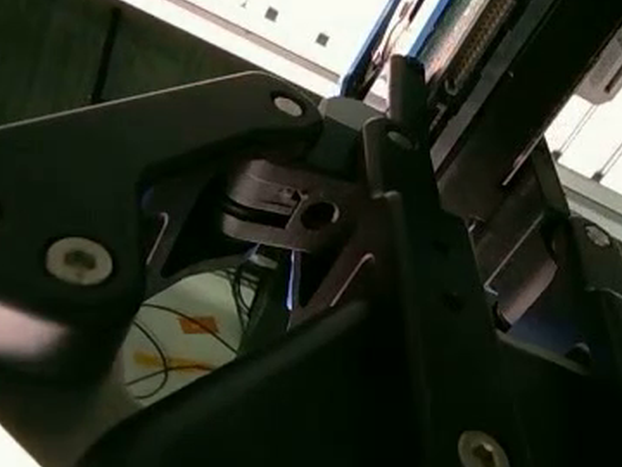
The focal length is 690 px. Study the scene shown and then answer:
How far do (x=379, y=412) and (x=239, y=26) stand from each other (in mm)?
459

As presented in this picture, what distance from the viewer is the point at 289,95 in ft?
0.378

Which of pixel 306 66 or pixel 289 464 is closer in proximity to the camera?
pixel 289 464

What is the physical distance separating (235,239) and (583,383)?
0.184 ft

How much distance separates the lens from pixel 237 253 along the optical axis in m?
0.111

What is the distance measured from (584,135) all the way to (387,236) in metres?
0.451

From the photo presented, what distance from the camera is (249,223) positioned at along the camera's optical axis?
0.366ft

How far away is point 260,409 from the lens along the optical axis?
72mm

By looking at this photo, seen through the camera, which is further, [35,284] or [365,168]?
[365,168]

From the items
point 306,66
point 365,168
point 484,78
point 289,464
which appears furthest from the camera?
point 306,66

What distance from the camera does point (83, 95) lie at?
1.516 m

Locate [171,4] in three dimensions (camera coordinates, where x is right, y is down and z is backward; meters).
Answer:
(-0.099, -0.164, -0.492)

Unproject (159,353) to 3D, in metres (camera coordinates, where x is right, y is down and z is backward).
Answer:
(-0.361, 0.288, -1.747)

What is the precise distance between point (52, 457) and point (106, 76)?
4.946 ft

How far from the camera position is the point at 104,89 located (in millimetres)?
1497

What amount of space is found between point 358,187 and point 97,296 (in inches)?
2.04

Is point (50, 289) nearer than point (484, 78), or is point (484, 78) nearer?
point (50, 289)

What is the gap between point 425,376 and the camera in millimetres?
74

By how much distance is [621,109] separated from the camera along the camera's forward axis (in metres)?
0.477

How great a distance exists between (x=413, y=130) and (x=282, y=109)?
25 mm

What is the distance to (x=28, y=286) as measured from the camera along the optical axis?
2.76 inches

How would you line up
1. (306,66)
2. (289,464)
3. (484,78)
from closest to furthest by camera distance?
(289,464), (484,78), (306,66)

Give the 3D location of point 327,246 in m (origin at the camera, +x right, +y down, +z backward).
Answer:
(0.003, 0.002, -0.117)
